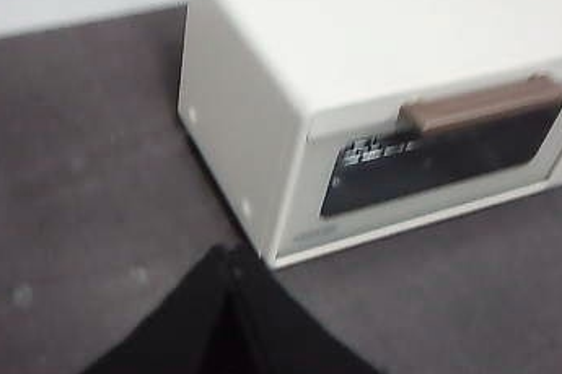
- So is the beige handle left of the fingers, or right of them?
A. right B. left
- A.
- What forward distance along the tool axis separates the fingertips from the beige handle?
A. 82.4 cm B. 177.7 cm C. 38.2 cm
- C.
